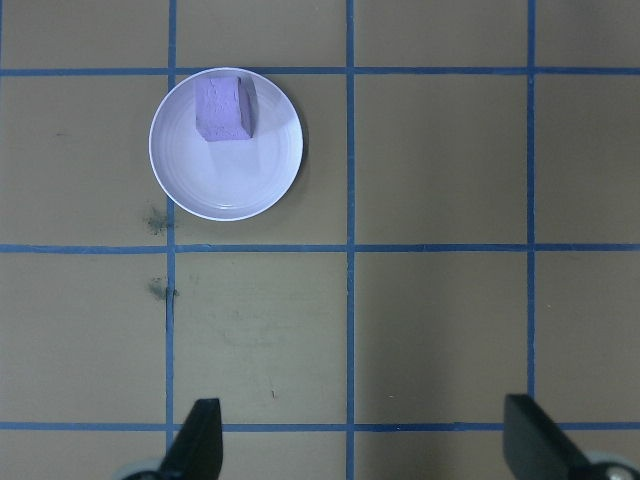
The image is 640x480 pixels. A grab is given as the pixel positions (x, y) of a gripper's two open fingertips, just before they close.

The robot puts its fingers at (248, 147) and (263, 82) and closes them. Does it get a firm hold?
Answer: No

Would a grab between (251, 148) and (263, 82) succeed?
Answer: No

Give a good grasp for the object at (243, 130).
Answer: [[194, 113], [254, 108]]

